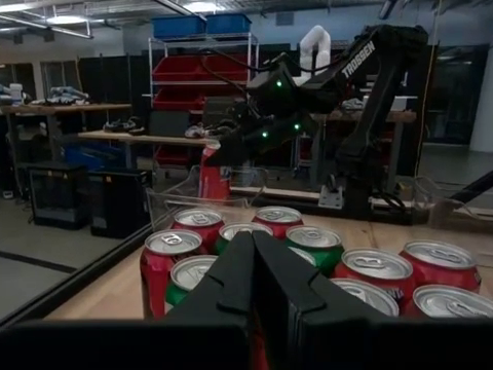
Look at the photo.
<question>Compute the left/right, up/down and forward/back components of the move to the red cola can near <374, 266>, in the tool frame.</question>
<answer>Right 4.6 in; down 3.8 in; forward 5.4 in</answer>
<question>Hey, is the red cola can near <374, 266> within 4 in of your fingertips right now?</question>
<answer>No</answer>
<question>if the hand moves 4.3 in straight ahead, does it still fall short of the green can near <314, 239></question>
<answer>Yes</answer>
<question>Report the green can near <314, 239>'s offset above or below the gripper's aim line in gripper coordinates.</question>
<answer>Down 4.0 in</answer>
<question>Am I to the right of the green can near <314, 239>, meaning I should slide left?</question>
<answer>No</answer>
